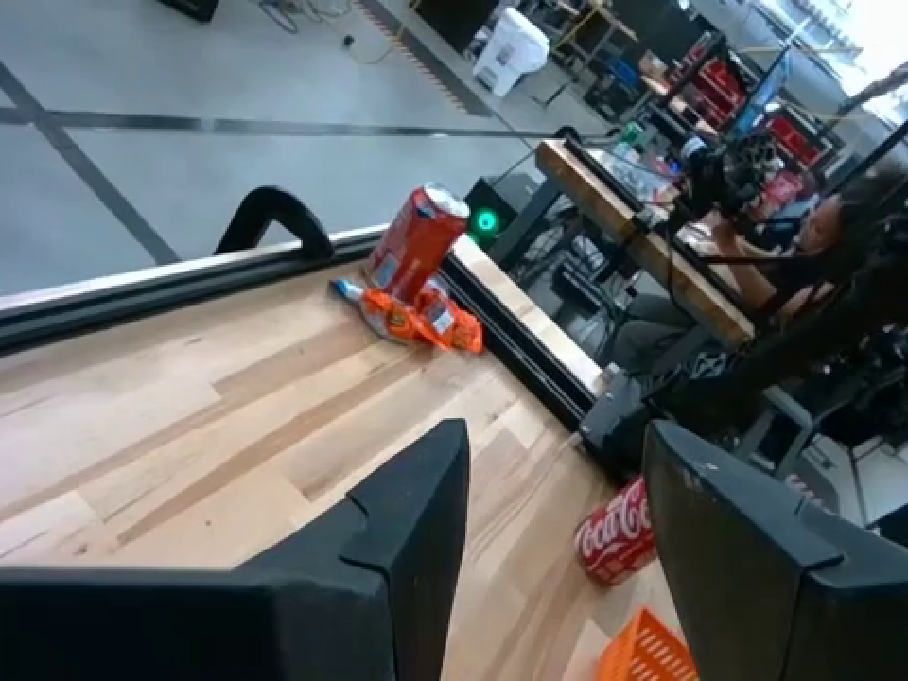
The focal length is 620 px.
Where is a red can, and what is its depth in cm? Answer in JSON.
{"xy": [420, 235], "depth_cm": 61.7}
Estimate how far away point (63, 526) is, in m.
0.326
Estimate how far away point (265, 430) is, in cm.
45.1
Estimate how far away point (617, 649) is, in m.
0.473
